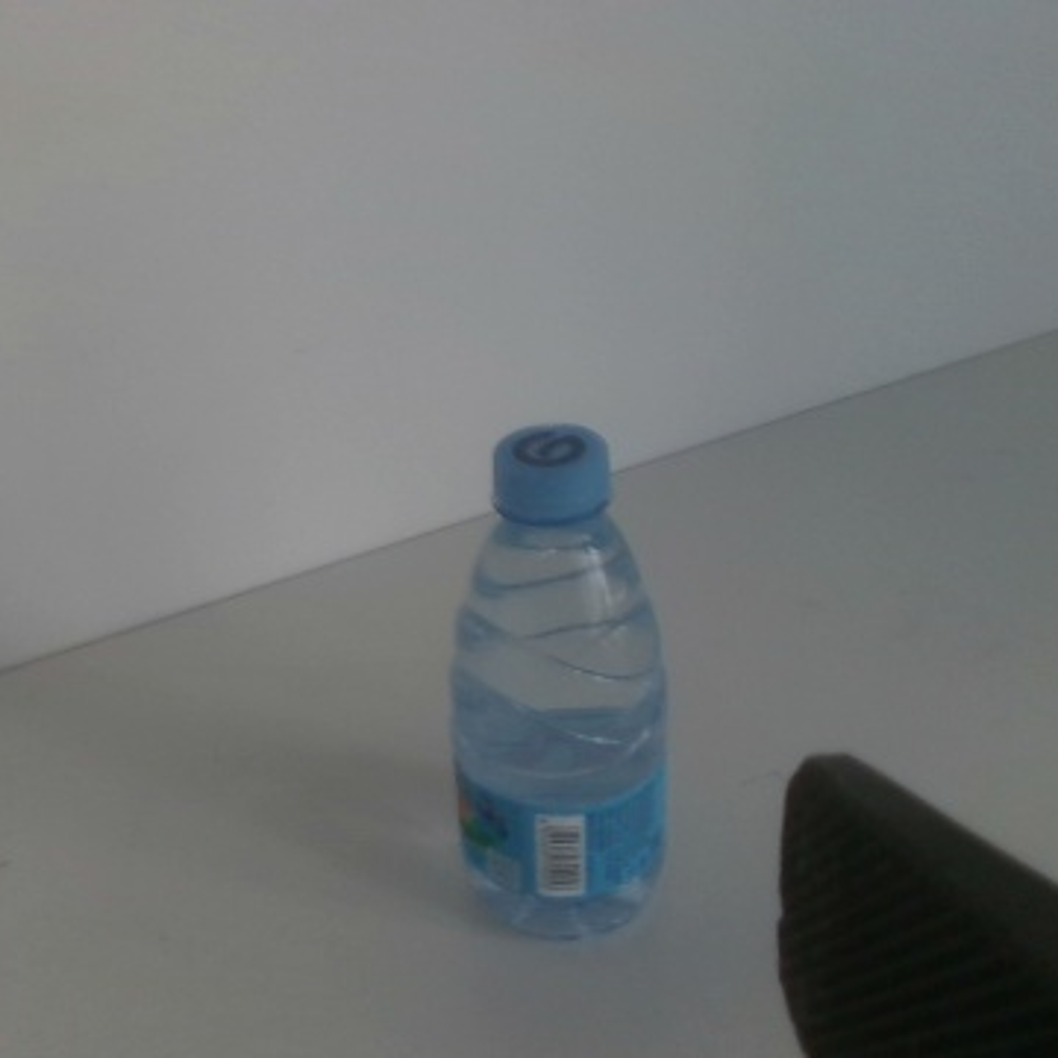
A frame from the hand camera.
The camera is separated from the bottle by 15 in.
